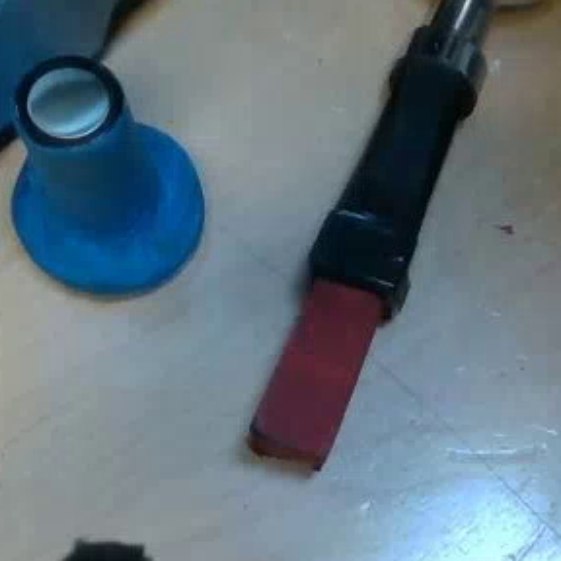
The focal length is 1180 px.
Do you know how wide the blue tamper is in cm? ~4.7 cm
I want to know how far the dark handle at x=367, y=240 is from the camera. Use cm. ~31.2 cm
